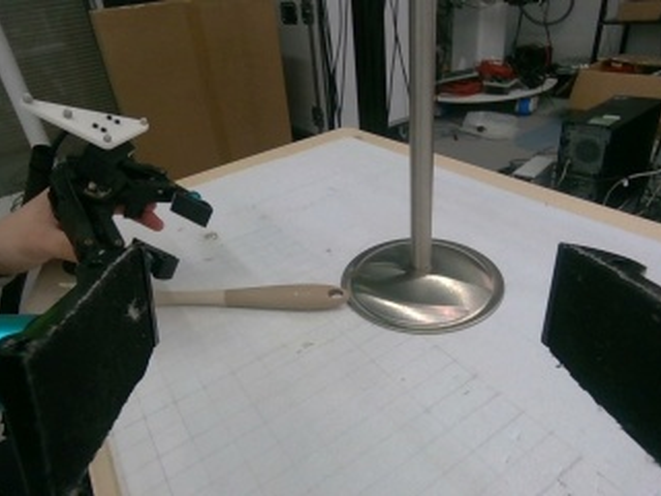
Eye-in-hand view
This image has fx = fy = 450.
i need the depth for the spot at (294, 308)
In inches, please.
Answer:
16.2 in
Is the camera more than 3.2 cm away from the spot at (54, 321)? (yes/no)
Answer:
yes
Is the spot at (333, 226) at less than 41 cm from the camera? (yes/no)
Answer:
no
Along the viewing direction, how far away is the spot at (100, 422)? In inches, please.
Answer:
2.8 in
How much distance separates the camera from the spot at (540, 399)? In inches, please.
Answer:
12.2 in
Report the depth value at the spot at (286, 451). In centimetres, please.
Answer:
29.0 cm
